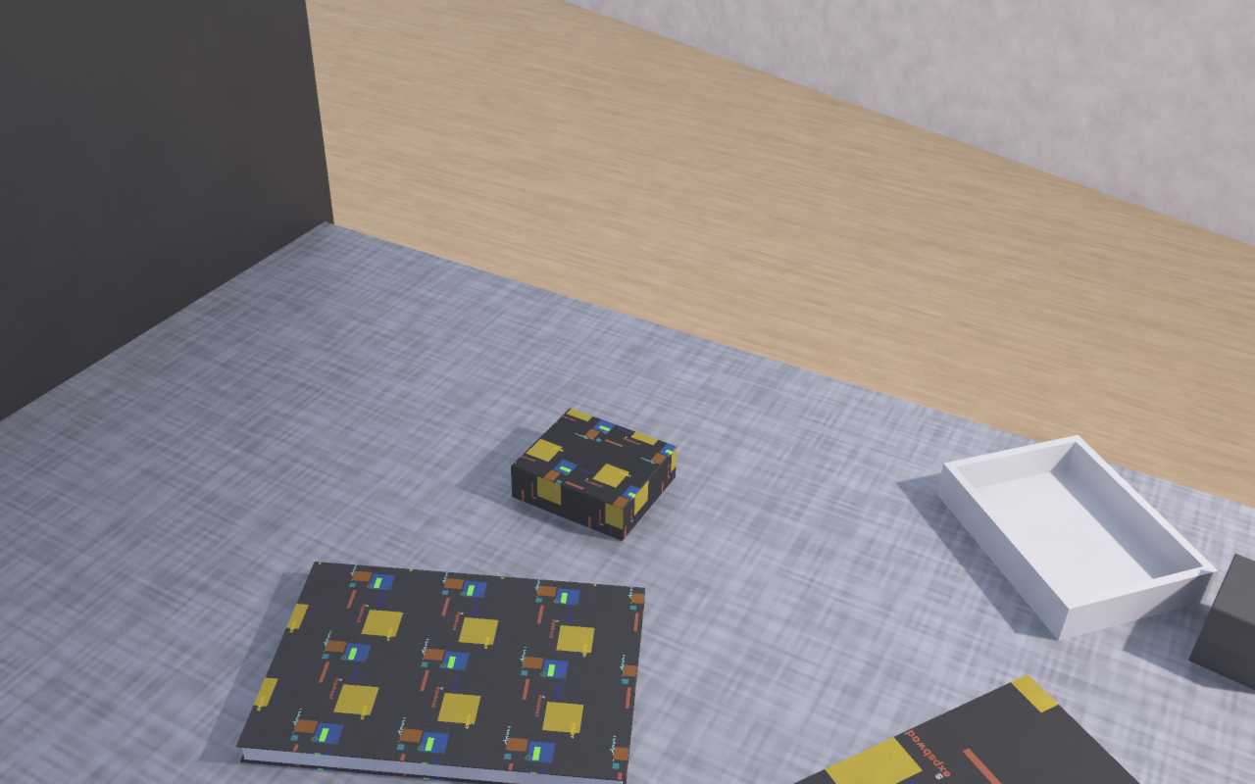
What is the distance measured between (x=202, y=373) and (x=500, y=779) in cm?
43.9

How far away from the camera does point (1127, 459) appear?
88.98 inches

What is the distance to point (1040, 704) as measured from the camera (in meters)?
0.629

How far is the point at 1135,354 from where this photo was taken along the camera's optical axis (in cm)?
255.2

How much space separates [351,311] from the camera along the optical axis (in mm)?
982

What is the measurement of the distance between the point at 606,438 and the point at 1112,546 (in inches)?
13.14

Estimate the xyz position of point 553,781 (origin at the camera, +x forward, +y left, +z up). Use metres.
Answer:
(0.614, 0.038, -0.199)

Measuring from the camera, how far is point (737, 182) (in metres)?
3.170

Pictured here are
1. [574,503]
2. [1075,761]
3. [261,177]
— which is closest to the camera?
[1075,761]

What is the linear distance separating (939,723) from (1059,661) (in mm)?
120

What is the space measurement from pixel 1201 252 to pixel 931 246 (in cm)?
65.8

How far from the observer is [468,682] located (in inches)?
25.77

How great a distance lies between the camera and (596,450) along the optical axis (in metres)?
0.798

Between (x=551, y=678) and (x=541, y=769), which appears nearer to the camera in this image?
(x=541, y=769)

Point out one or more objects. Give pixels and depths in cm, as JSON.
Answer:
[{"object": "book", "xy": [452, 678], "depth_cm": 65.7}, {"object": "tray", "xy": [1074, 536], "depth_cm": 77.9}]

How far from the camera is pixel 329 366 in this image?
0.918 m

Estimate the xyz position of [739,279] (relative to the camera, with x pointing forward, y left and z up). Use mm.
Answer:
(2761, -257, 257)

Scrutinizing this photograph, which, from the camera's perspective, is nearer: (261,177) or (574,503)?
(574,503)
